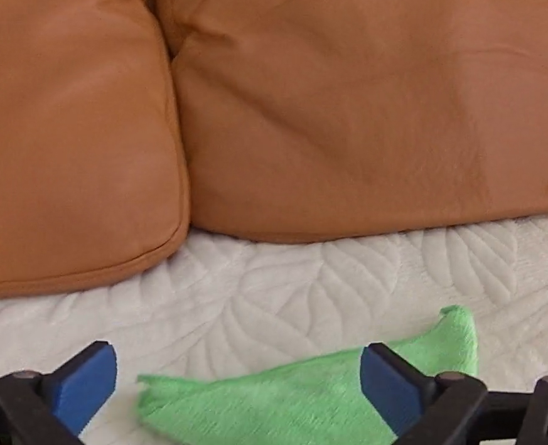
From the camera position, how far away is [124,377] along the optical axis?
10.22 inches

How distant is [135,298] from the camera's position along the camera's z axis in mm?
329

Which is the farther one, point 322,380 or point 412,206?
point 412,206

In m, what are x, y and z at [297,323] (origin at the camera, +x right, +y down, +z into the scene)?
(0.016, 0.068, 0.314)

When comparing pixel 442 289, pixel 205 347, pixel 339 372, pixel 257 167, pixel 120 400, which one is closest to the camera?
pixel 120 400

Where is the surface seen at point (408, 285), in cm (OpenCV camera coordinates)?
(10.6, 4.9, 35.6)

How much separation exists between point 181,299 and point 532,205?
37.6cm

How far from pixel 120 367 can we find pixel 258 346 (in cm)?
8.8

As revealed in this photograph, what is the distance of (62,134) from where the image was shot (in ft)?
1.098

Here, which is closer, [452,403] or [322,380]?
[452,403]

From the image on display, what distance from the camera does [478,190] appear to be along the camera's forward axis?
1.426 ft

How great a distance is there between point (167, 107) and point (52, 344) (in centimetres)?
22.5

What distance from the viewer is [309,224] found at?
0.405 meters

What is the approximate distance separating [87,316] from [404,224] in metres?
0.282

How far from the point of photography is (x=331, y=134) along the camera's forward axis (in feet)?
1.357

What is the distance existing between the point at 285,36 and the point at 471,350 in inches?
12.25

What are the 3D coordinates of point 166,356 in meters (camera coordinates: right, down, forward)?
(-0.067, 0.083, 0.280)

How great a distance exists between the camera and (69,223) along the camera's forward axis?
1.069 feet

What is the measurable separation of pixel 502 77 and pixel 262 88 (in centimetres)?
26.7

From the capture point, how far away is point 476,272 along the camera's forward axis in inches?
14.71

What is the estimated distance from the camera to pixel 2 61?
1.089 ft

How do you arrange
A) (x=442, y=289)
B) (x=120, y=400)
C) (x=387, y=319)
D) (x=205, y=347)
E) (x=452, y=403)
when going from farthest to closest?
(x=442, y=289) > (x=387, y=319) > (x=205, y=347) > (x=120, y=400) > (x=452, y=403)
